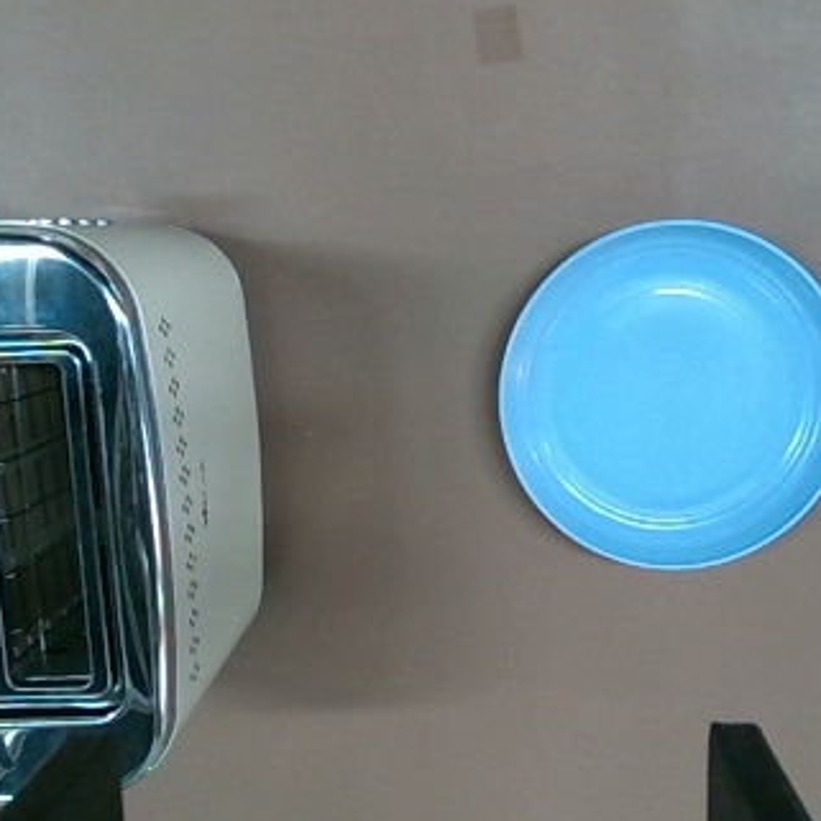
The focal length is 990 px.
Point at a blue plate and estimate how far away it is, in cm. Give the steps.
Pixel: (676, 379)
Opposite edges: (676, 221), (676, 569)
Span in the image = 569 - 221 = 348 px
Actual span ~ 20.0 cm
Distance = focal length * actual span / span in the image = 990 * 20.0 / 348 = 56.9 cm
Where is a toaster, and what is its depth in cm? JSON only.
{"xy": [80, 346], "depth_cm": 39.4}
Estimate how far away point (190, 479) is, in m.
0.446
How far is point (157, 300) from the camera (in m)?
0.427
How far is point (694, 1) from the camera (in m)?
0.548
